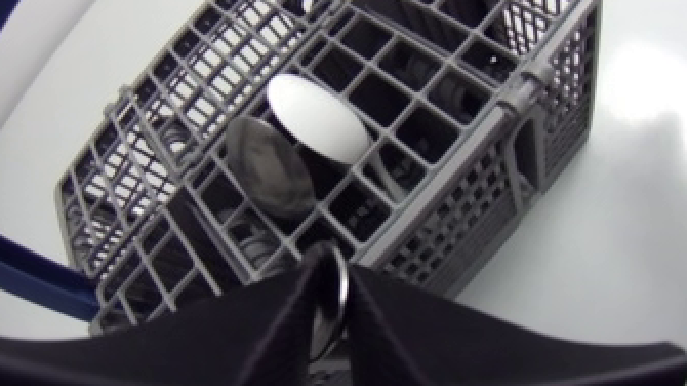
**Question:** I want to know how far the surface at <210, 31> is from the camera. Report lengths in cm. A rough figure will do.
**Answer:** Approx. 19 cm.

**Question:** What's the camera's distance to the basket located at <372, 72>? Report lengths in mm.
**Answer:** Approx. 143 mm.

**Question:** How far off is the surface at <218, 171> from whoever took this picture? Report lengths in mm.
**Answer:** Approx. 155 mm.

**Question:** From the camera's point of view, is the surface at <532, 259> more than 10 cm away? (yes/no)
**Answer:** Yes.

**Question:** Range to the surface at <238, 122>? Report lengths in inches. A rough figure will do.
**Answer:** Approx. 5 in.

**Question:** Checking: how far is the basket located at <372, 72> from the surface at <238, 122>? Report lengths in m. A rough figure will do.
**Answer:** Approx. 0.05 m.

